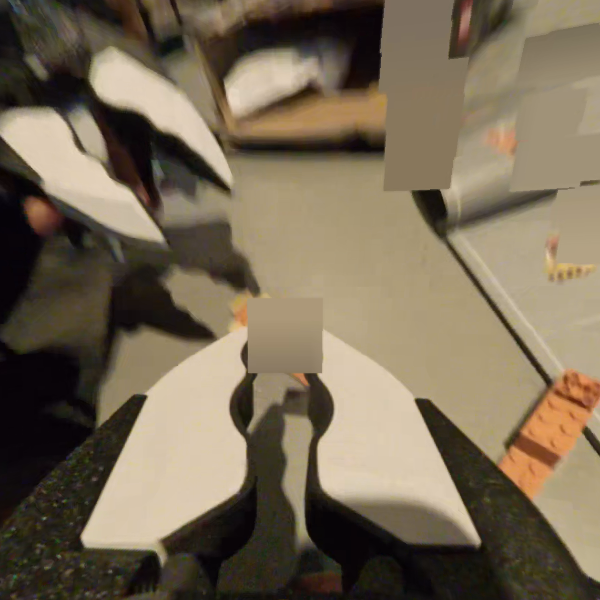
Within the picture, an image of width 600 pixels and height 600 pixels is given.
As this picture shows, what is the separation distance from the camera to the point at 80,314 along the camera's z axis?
45.6 cm

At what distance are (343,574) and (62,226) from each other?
0.21 meters

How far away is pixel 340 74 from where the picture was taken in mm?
446

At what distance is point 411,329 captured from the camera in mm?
224

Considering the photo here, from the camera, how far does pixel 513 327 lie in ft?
0.67

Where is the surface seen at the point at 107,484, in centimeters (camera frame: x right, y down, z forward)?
(-3.6, 3.5, 6.5)

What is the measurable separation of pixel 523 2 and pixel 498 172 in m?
0.35

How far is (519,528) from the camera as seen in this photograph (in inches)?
2.46

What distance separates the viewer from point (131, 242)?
17.8 cm

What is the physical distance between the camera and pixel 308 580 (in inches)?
5.71

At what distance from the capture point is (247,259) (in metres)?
0.30

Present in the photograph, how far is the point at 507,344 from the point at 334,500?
17.1 centimetres

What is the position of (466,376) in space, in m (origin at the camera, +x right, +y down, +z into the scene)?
(0.085, 0.041, 0.196)

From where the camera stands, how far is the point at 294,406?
20.5cm

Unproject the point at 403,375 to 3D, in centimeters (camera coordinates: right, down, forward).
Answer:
(5.5, 4.3, 20.4)

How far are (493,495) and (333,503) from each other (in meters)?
0.03
